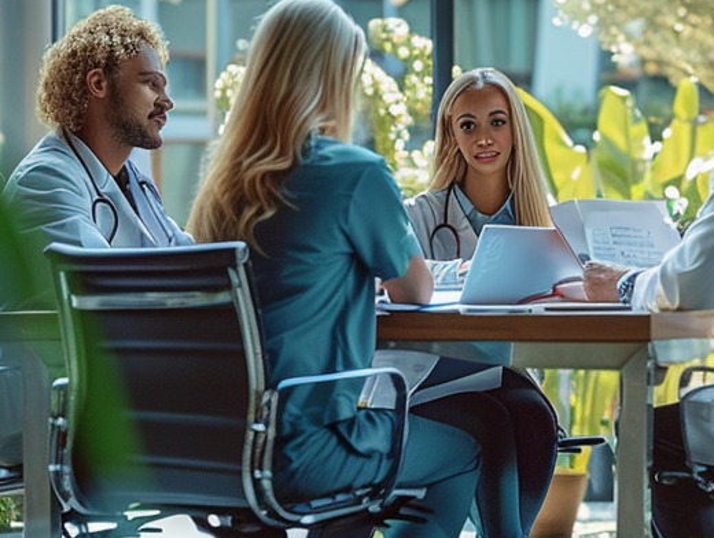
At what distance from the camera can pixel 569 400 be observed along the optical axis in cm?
538

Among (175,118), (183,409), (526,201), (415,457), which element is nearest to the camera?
(183,409)

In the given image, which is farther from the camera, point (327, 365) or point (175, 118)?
point (175, 118)

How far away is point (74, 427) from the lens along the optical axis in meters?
0.29

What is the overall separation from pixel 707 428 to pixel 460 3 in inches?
99.8

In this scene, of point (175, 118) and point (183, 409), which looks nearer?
point (183, 409)

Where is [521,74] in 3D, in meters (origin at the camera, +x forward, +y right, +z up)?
(5.53, 0.53, 0.63)

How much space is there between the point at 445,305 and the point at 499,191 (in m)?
0.99

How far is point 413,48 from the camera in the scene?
5467 millimetres

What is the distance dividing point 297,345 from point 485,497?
3.52 ft

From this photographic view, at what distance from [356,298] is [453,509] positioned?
26.5 inches

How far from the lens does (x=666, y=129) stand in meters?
5.59

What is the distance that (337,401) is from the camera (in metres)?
2.94

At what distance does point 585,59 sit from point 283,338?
9.56 ft

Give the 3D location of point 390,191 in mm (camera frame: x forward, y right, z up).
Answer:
(3046, 60, 138)

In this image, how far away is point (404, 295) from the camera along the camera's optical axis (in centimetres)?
324

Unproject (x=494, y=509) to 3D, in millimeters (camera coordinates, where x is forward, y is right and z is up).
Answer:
(3826, 309, -542)

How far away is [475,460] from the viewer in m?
3.49

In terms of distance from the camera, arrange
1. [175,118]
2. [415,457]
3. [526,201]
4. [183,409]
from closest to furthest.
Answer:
[183,409]
[415,457]
[526,201]
[175,118]

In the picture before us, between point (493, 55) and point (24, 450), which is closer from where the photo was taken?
point (24, 450)

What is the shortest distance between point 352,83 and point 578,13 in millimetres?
2528

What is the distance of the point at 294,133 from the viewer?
3.08 m

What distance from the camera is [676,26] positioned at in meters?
5.63
